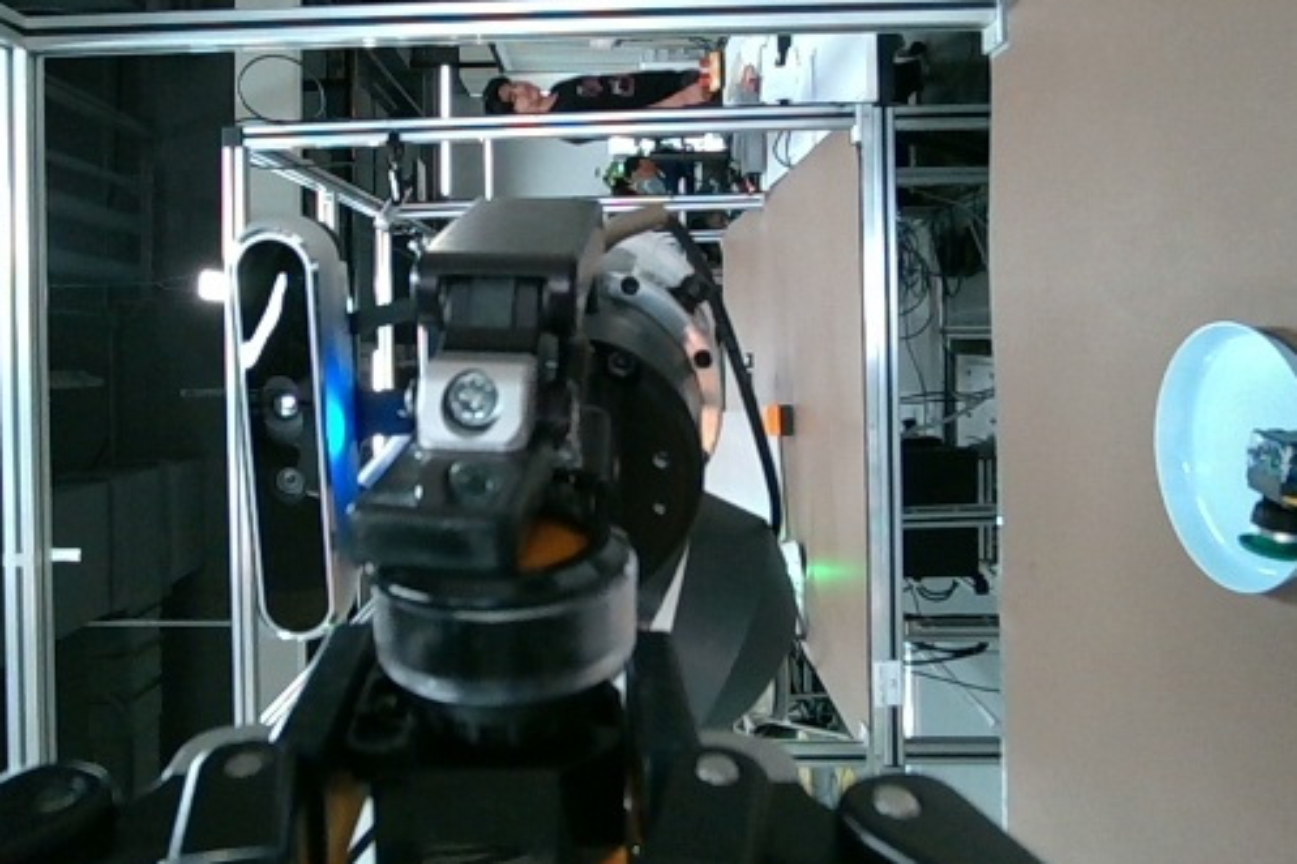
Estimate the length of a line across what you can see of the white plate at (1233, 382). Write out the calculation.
Real size ≈ 17.8 cm
Edge pixels: (1247, 327), (1247, 591)
Size in the image = 591 - 327 = 264 px
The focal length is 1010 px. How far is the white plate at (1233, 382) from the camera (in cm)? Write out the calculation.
Depth = focal length × real size / size in the image = 1010 × 17.8 / 264 = 68.1 cm
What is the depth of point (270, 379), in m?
0.261
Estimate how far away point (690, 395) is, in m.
0.268
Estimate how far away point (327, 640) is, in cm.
15.0
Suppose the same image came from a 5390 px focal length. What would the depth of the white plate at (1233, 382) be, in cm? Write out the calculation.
Depth = focal length × real size / size in the image = 5390 × 17.8 / 264 = 363.4 cm
